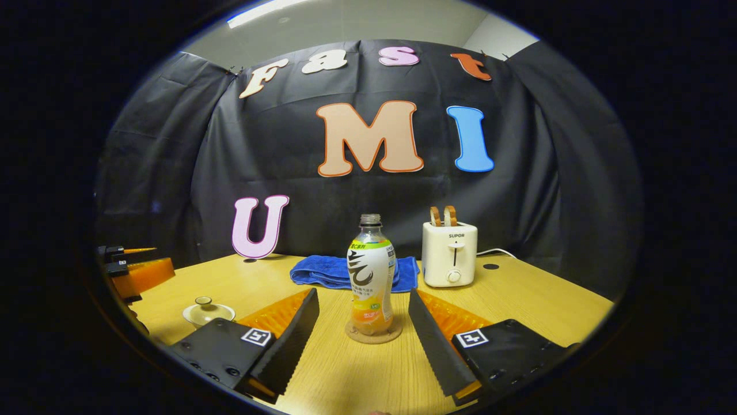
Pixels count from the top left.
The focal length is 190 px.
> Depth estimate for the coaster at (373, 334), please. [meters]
0.236
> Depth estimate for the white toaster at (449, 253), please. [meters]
0.392
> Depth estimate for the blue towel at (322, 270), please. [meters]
0.520
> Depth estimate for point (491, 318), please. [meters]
0.236
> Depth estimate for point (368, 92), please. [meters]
0.639
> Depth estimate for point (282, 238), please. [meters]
0.691
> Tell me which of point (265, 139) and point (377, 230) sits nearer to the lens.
point (377, 230)
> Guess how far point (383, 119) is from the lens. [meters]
0.643
